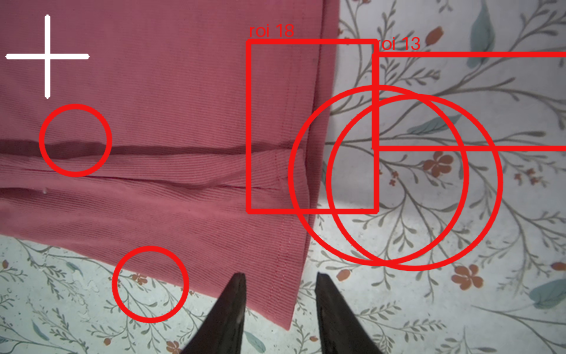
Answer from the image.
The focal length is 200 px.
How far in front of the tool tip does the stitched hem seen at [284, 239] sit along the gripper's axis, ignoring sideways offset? 44 mm
